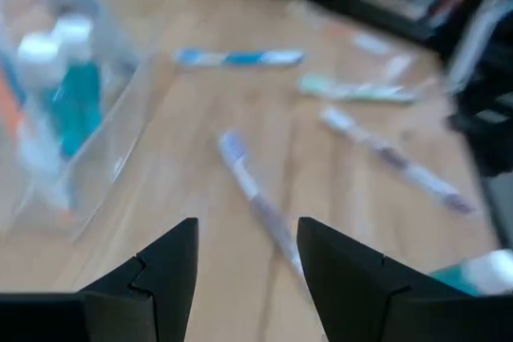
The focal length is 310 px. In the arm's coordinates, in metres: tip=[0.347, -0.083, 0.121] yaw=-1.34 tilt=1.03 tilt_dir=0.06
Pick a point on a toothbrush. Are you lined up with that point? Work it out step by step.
Toothbrush: pixel (421, 177)
Spot straight below the gripper: (181, 313)
Gap right in the picture ≈ 0.252 m
Gap up in the picture ≈ 0.150 m
Picture right, in the arm's axes = (cos(yaw), sin(yaw)) = (cos(-1.34), sin(-1.34)) = (0.229, -0.973)
Picture up, in the arm's axes = (-sin(yaw), cos(yaw)) = (0.973, 0.229)
Move = gap right × picture right + gap up × picture up = 0.252 × (0.229, -0.973) + 0.150 × (0.973, 0.229) = (0.204, -0.211) m
Target = tip + move = (0.347, -0.083) + (0.204, -0.211) = (0.551, -0.294) m
Length of the move = √(0.204² + (-0.211)²) = 0.293 m
Lined up (within 0.02 m)? 0.293 ≥ 0.02, so no
